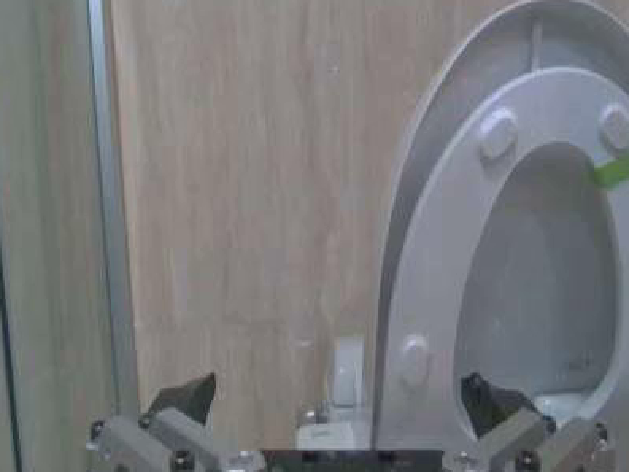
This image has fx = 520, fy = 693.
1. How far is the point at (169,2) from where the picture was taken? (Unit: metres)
0.954 metres.
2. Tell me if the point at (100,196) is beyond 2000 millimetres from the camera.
No.
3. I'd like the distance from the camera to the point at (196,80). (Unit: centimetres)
97.3 centimetres.
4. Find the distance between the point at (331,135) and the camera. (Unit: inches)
39.4 inches.
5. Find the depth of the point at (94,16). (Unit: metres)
0.914 metres.
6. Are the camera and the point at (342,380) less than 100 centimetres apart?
Yes.
